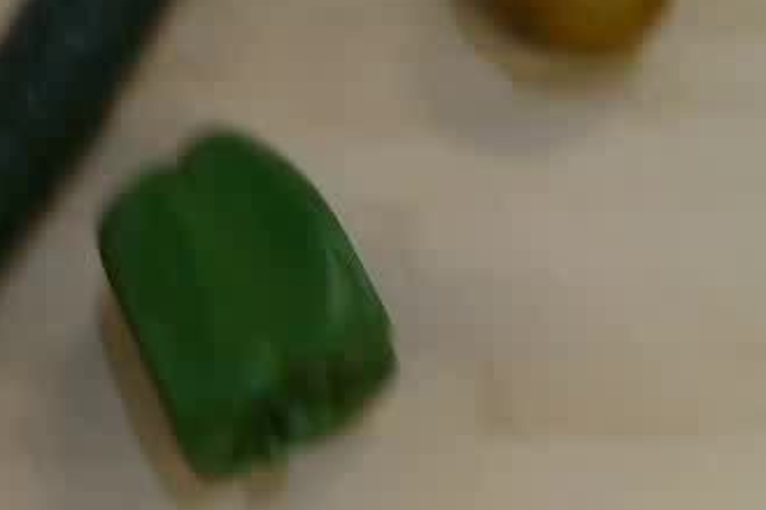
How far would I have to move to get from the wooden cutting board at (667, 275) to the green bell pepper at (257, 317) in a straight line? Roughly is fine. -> 133 mm
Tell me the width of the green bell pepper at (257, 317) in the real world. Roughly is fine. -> 61 mm
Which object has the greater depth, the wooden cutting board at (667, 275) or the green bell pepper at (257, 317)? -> The wooden cutting board
